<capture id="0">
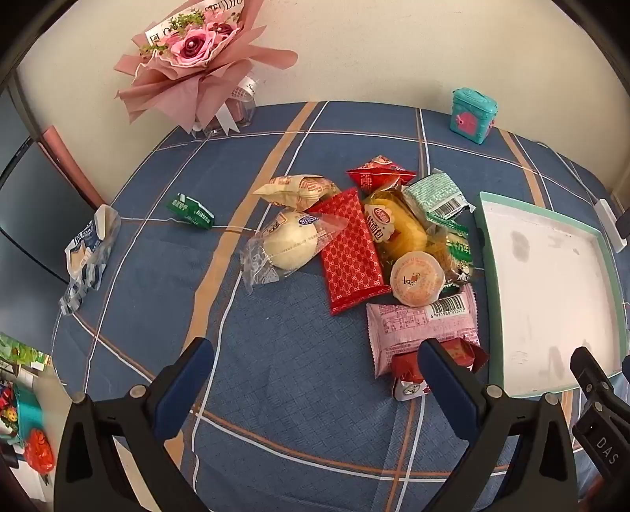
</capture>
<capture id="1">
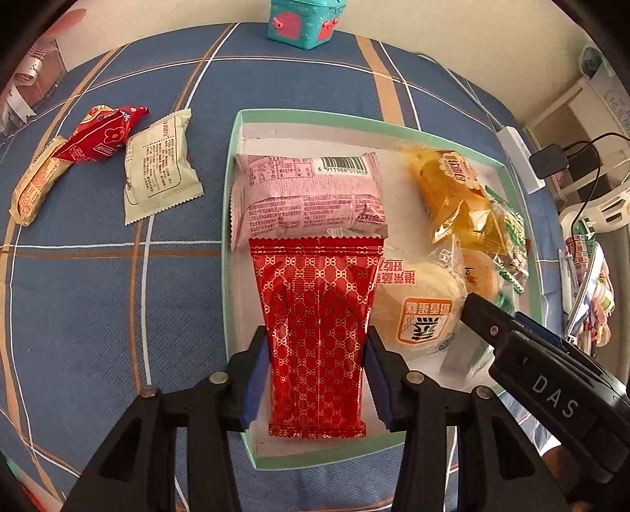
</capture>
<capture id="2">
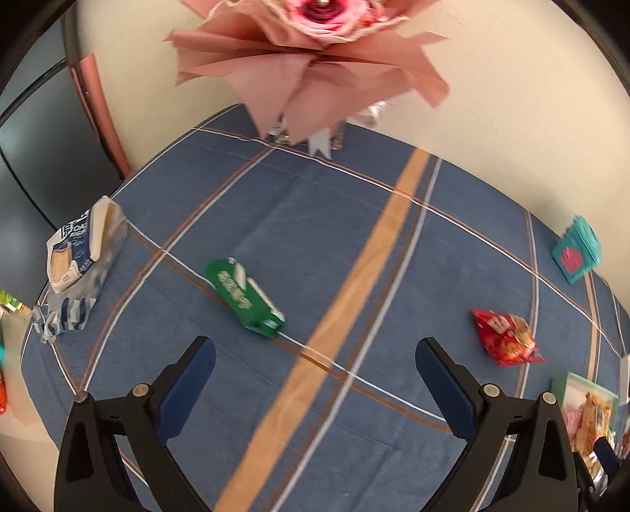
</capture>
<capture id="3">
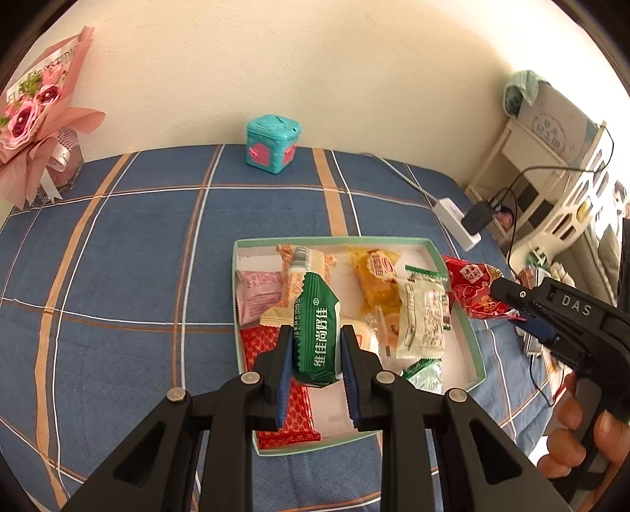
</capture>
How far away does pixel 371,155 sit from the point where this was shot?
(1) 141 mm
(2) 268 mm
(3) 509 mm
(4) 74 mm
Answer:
(3)
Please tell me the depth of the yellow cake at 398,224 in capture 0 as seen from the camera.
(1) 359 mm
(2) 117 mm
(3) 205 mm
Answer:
(3)
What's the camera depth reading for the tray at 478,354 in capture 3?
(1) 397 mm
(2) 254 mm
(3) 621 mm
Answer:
(2)
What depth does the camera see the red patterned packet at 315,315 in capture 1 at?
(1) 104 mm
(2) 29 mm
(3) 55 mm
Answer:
(1)
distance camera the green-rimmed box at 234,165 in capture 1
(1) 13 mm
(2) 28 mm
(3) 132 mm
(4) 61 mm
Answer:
(3)
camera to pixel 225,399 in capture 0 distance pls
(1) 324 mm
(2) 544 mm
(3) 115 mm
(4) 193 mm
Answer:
(4)
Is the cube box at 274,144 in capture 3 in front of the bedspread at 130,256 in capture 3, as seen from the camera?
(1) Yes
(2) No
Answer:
(2)
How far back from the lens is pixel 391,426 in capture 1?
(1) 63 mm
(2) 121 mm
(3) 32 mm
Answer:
(1)
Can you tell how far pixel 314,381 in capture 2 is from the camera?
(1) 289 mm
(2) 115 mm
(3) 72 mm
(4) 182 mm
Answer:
(4)
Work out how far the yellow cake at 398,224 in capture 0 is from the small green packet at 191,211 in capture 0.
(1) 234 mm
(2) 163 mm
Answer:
(1)
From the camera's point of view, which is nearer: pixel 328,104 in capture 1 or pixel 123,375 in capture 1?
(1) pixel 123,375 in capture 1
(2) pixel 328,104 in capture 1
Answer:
(1)
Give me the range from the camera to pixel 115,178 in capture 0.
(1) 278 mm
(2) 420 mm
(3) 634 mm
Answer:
(2)
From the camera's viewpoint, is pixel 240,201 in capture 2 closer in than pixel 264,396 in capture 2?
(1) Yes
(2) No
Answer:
(2)
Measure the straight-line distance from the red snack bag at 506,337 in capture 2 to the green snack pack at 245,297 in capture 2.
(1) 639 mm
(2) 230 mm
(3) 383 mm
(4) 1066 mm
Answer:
(2)
